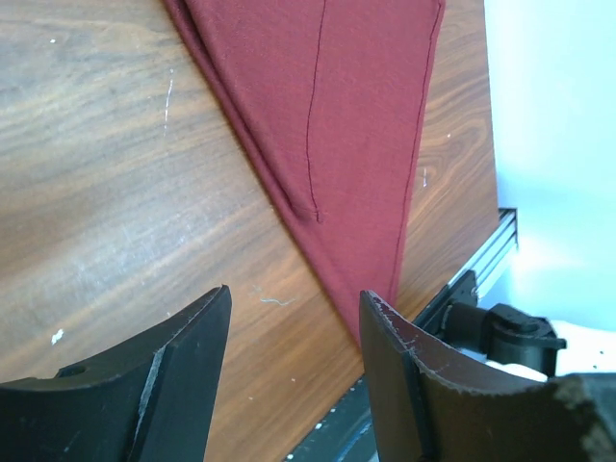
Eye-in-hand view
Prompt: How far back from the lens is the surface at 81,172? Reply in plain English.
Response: In camera coordinates, the surface at 81,172 has a depth of 8.7 in.

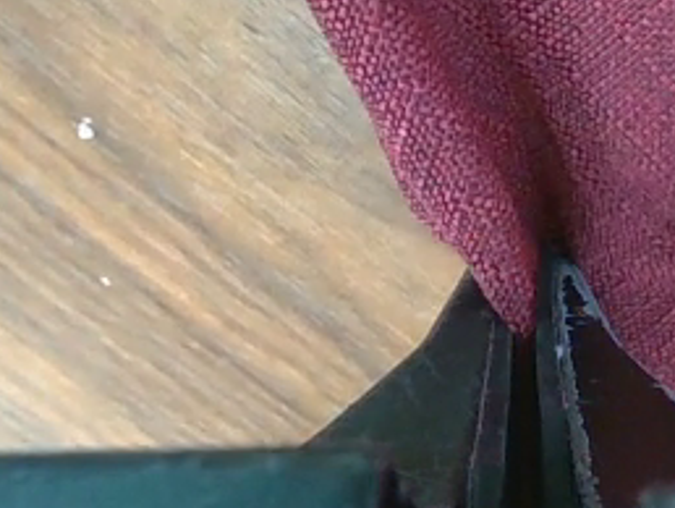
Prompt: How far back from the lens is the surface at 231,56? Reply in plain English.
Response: In camera coordinates, the surface at 231,56 has a depth of 5.9 in.

